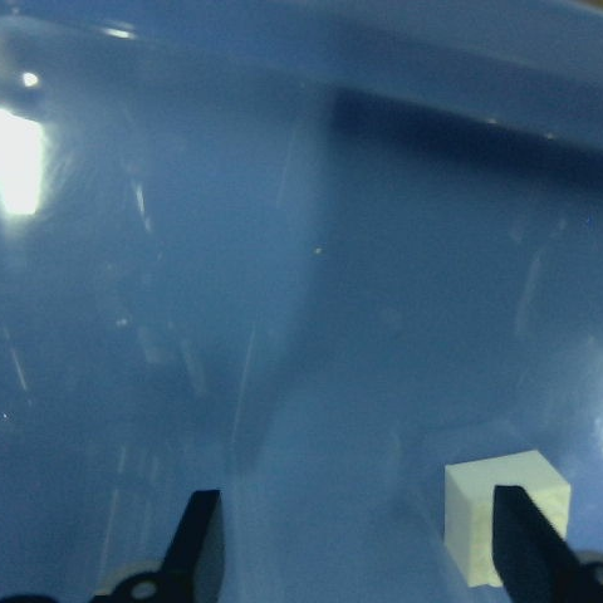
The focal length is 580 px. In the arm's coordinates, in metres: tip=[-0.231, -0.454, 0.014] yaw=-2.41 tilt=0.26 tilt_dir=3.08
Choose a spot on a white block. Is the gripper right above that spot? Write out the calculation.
White block: pixel (470, 480)
Where the gripper would land: (337, 470)
Offset right in the picture ≈ 0.041 m
Offset up in the picture ≈ -0.004 m
Picture right, in the arm's axes = (cos(yaw), sin(yaw)) = (cos(-2.41), sin(-2.41)) = (-0.744, -0.668)
Picture up, in the arm's axes = (-sin(yaw), cos(yaw)) = (0.668, -0.744)
Move = offset right · picture right + offset up · picture up = 0.041 · (-0.744, -0.668) + (-0.004) · (0.668, -0.744) = (-0.033, -0.024) m
New position = tip + move = (-0.231, -0.454) + (-0.033, -0.024) = (-0.264, -0.478) m
Distance to move = √((-0.033)² + (-0.024)²) = 0.041 m
Lined up (within 0.02 m)? 0.041 ≥ 0.02, so no
